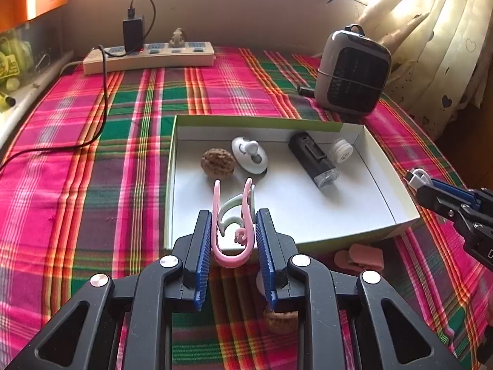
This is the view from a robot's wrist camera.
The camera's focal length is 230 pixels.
Operator: Centring the power strip horizontally in the frame: does it need to travel right or left? Answer in JSON.
Robot: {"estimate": "right"}
Operator: From the camera's point of view, does the pale green clip at column 229, row 205 need to move closer or farther to get to the walnut? Answer in JSON.
Robot: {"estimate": "farther"}
Operator: To reach the pale green clip at column 229, row 205, which vertical direction in the picture must the pink clip at column 231, row 262 travel? Answer in JSON.
Robot: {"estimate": "up"}
Operator: To reach the power strip, does the pale green clip at column 229, row 205 need to go left or right, judging by the image? Answer in JSON.
Robot: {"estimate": "left"}
Operator: For the white box at column 390, row 199 to end up at the pink clip at column 231, row 262, does it shift right or left? Answer in JSON.
Robot: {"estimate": "left"}
